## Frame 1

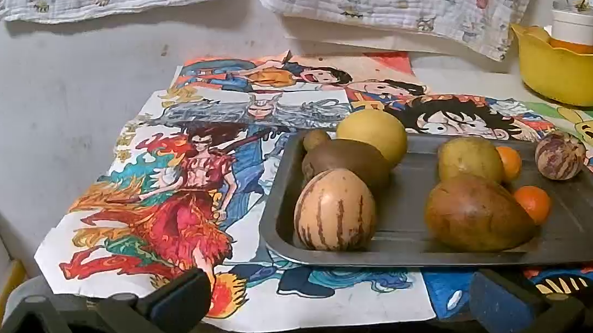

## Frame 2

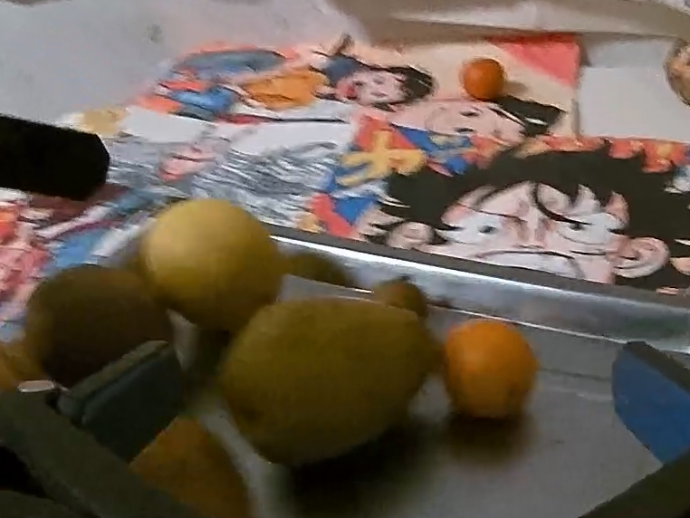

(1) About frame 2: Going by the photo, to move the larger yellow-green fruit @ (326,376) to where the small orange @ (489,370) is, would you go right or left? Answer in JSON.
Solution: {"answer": "right"}
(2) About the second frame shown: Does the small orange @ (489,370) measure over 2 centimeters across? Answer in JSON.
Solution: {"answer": true}
